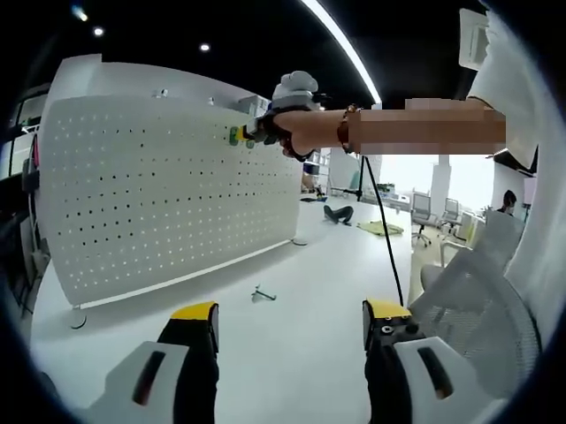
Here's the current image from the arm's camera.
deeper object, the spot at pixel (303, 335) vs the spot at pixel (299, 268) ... the spot at pixel (299, 268)
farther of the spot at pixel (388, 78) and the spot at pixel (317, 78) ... the spot at pixel (317, 78)
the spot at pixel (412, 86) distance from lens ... 227cm
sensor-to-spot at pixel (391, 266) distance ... 51cm
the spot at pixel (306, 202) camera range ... 156cm
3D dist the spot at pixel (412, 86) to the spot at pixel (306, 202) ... 328cm
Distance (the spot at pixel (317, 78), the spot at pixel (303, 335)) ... 397cm
